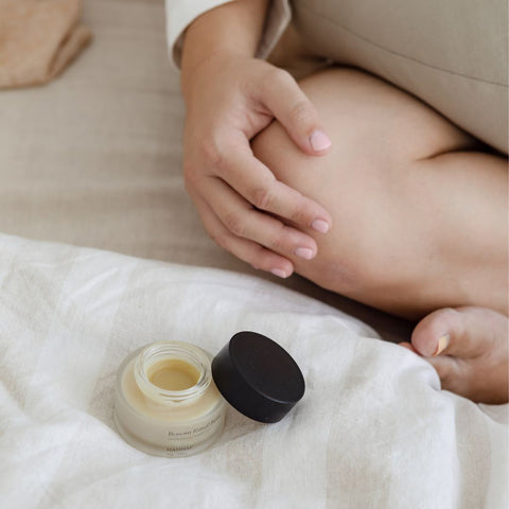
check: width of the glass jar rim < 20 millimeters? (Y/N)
N.
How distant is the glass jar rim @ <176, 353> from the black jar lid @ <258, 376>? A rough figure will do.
Around 49 millimeters.
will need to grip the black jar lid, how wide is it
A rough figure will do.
Around 50 millimeters.
